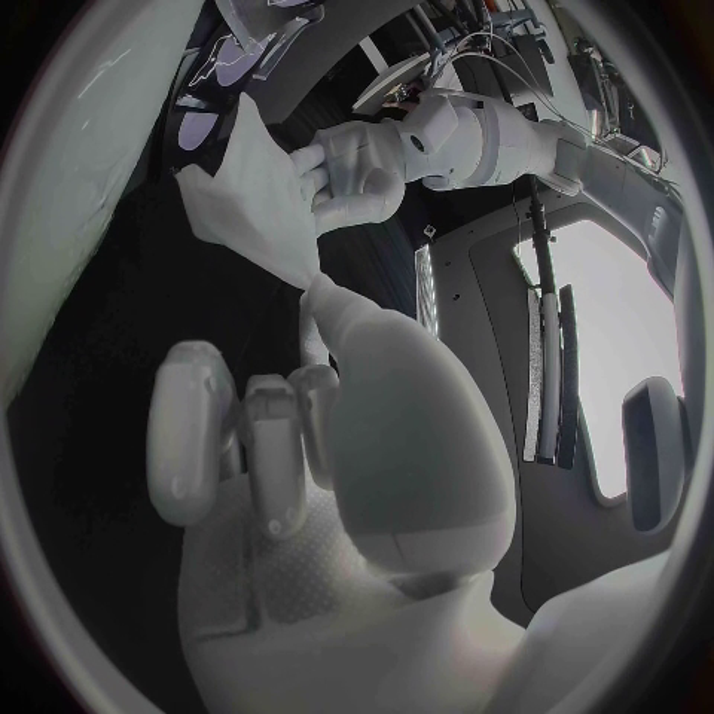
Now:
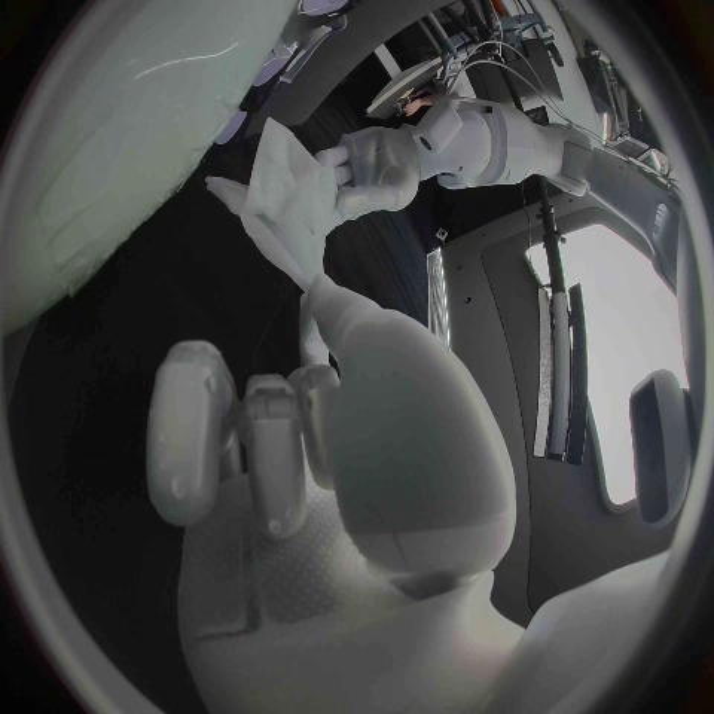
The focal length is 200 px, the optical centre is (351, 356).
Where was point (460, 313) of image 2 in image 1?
[448, 310]
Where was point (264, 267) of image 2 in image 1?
[245, 272]
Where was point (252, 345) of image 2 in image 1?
[233, 355]
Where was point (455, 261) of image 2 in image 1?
[443, 257]
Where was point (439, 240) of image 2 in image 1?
[427, 237]
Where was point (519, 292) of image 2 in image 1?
[508, 290]
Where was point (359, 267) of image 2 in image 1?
[345, 267]
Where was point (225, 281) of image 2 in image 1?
[204, 290]
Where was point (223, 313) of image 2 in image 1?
[203, 323]
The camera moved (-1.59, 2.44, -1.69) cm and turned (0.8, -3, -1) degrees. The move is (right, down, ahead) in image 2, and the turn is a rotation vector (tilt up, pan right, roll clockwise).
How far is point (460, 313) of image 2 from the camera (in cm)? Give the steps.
In image 1: (448, 310)
Lens distortion: too large to triangulate
Depth ~ 178.8 cm
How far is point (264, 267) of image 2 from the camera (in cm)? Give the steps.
In image 1: (245, 272)
Lens distortion: too large to triangulate
Depth ~ 60.7 cm
